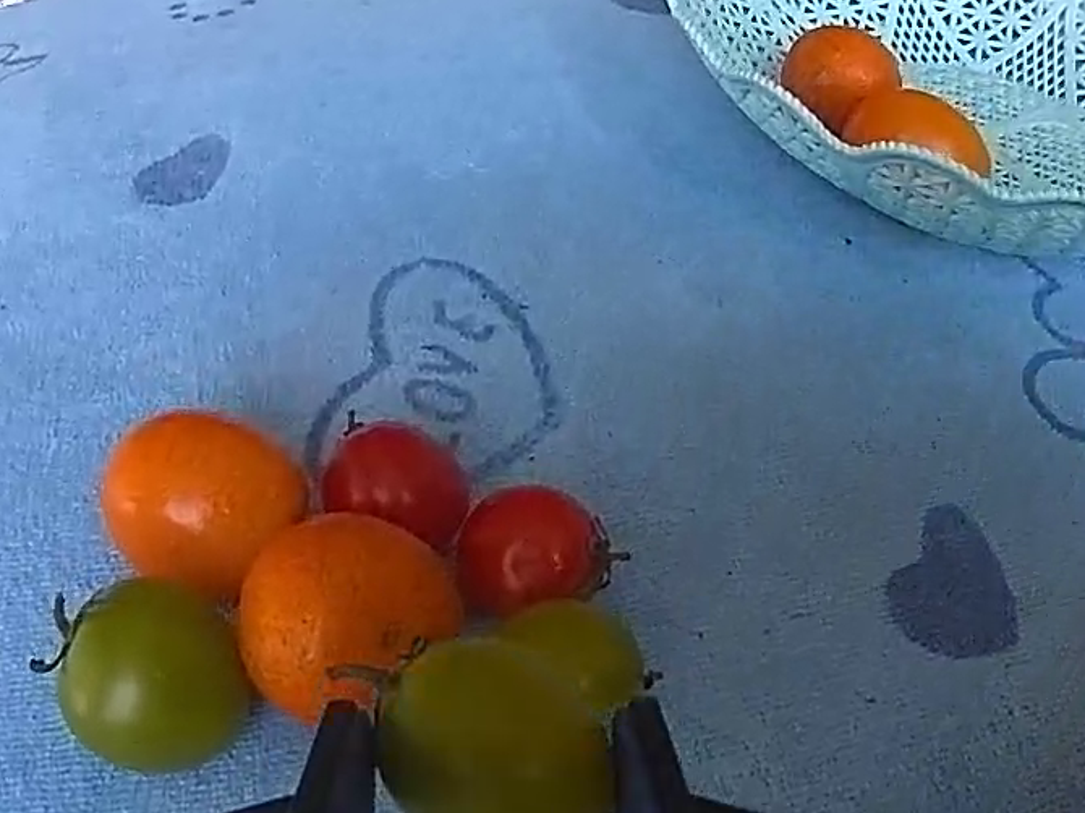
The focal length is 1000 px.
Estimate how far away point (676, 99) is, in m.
0.320
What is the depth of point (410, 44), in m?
0.351
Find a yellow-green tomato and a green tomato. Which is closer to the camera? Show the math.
Yellow-green tomato: at (614, 664), depth ≈ 16.4 cm
Green tomato: at (488, 745), depth ≈ 11.6 cm
Depths: 11.6 < 16.4
Closer: green tomato
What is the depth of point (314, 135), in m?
0.310
